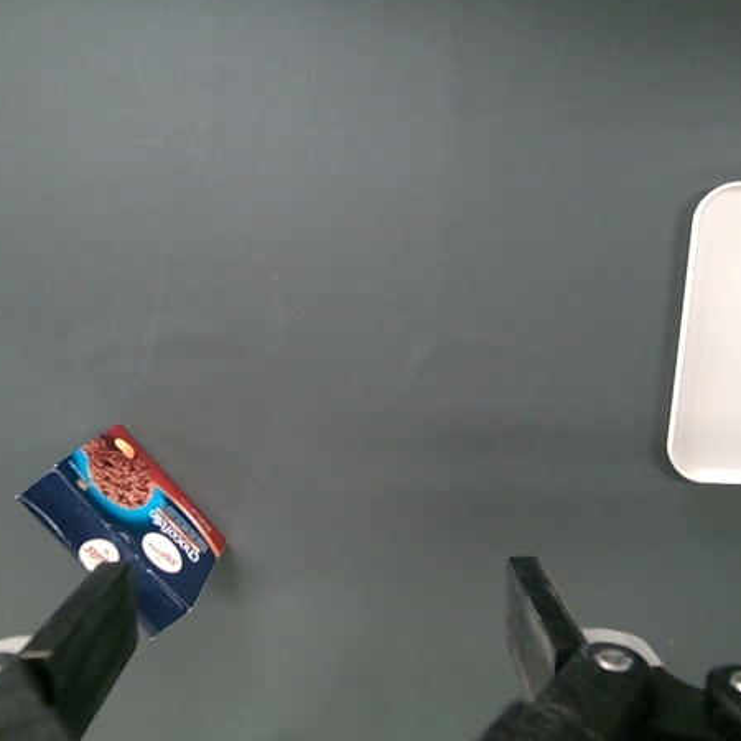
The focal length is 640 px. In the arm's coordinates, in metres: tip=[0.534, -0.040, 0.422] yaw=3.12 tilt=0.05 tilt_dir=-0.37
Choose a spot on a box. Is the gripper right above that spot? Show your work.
Box: at (122, 521)
Where the gripper would land: (366, 344)
Offset right in the image ≈ -0.194 m
Offset up in the image ≈ -0.131 m
Image right, in the arm's axes = (cos(yaw), sin(yaw)) = (cos(3.12), sin(3.12)) = (-1.000, 0.022)
Image up, in the arm's axes = (-sin(yaw), cos(yaw)) = (-0.022, -1.000)
Move = offset right · image right + offset up · image up = -0.194 · (-1.000, 0.022) + (-0.131) · (-0.022, -1.000) = (0.197, 0.127) m
Goal = tip + move = (0.534, -0.040) + (0.197, 0.127) = (0.731, 0.087) m
Length of the move = √(0.197² + 0.127²) = 0.234 m
Lined up (within 0.02 m)? 0.234 ≥ 0.02, so no
